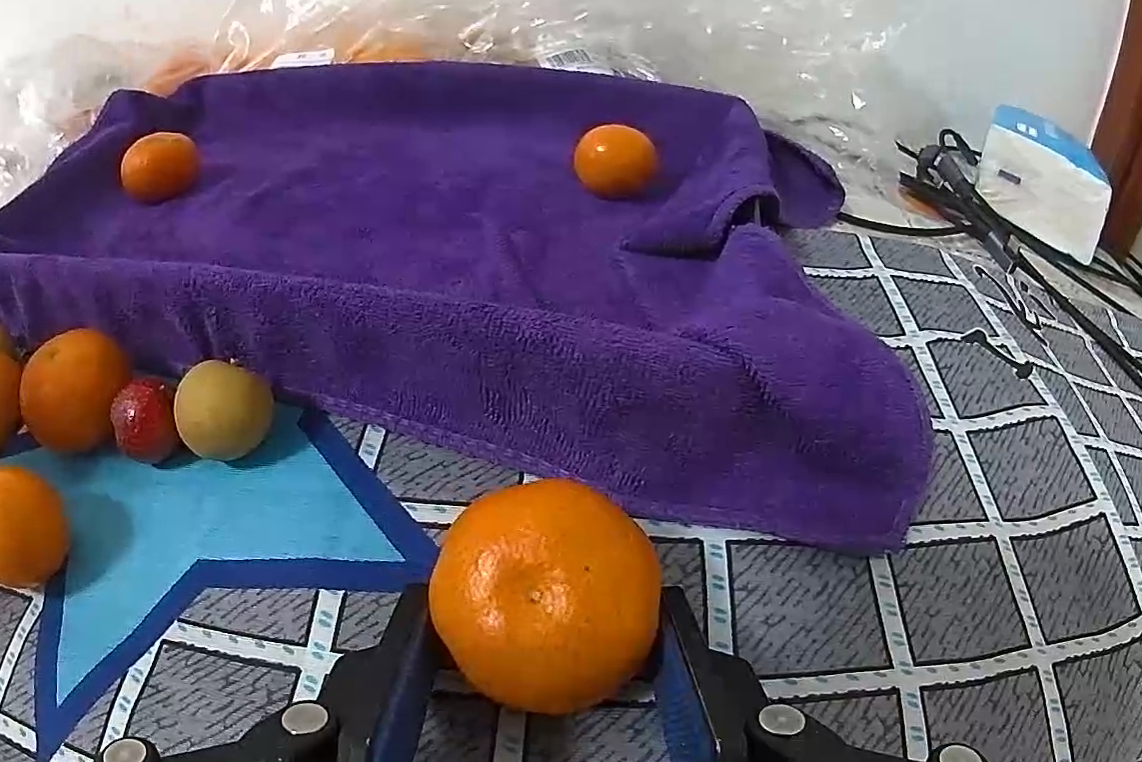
The vertical direction in the picture that takes the large orange at x=546, y=593 to the purple towel at x=434, y=266 is up.
the purple towel at x=434, y=266 is the destination; in depth from the camera, the large orange at x=546, y=593 goes farther
